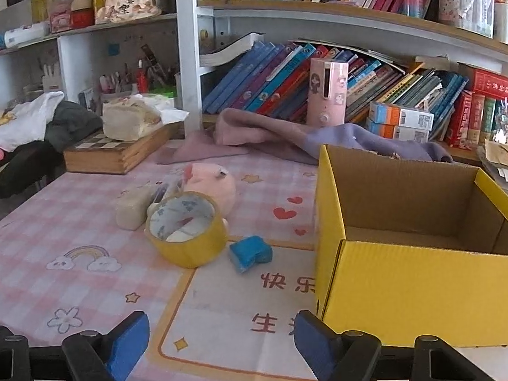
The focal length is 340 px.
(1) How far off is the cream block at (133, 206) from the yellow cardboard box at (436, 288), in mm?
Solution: About 374 millimeters.
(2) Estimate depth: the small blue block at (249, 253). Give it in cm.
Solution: About 38.7 centimeters.
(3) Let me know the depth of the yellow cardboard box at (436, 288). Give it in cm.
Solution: About 23.8 centimeters.
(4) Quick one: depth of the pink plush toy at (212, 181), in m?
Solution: About 0.445 meters.
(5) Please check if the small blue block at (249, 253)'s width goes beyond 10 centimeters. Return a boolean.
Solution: False
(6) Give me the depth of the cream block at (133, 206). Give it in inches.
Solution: About 17.9 inches.
